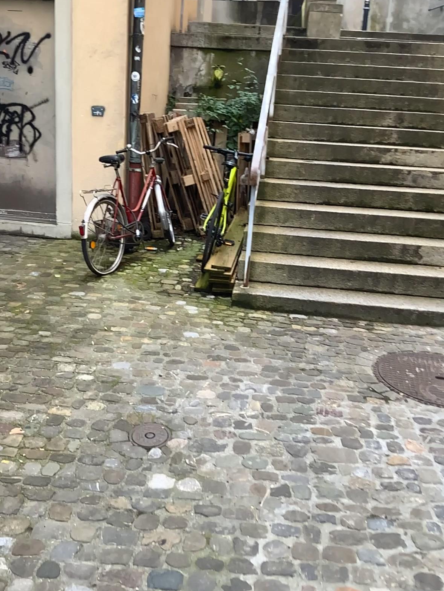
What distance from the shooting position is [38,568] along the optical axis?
198cm

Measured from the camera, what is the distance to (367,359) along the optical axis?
12.1ft

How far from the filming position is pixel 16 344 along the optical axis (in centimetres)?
355

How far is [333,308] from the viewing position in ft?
14.4

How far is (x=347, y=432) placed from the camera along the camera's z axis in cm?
284

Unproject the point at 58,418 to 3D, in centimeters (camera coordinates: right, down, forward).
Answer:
(-76, 57, 282)

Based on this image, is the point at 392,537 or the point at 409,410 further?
the point at 409,410

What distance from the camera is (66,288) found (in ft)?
14.8

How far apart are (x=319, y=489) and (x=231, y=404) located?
73 centimetres

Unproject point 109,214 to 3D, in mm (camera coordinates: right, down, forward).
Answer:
(-913, -656, 4852)

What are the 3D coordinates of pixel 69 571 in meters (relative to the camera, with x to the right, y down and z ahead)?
(-0.49, 0.89, 1.97)

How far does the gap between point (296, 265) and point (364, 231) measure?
0.72 metres

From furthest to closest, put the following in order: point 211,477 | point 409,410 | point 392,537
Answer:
point 409,410, point 211,477, point 392,537

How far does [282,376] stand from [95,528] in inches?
58.6

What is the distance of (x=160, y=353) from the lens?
3.54 metres

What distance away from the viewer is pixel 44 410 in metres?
2.88

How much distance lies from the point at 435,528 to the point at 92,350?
6.80ft

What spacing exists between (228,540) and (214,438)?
0.64 m

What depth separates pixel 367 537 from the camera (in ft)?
7.14

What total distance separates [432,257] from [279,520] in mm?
3050

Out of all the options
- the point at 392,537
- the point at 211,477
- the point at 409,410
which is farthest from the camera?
the point at 409,410
